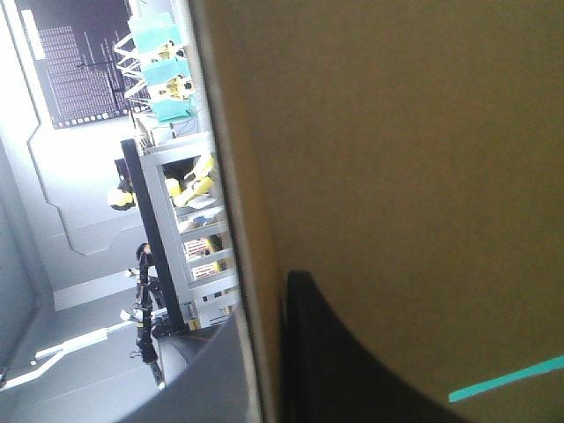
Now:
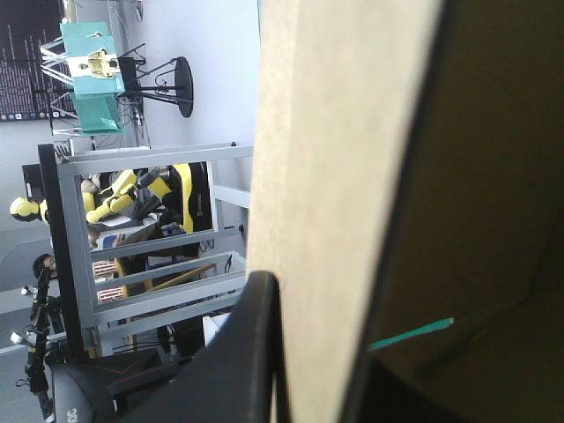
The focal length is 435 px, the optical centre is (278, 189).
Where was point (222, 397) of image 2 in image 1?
on the gripper
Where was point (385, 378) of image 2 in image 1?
on the gripper
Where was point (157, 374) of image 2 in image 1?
hidden
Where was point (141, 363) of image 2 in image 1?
hidden
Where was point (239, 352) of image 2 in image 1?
on the gripper
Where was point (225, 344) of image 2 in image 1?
on the gripper
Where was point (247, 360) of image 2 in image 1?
on the gripper
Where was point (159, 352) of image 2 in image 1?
hidden
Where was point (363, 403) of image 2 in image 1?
on the gripper
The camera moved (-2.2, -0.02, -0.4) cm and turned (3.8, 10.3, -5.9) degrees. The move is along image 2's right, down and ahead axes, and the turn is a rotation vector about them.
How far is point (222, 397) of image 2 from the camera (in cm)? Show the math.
Same point in image 1: it moves with the camera, so can't triangulate
Estimated depth ~ 6.4 cm
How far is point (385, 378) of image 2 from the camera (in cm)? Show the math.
Same point in image 1: it moves with the camera, so can't triangulate
Estimated depth ~ 7.0 cm
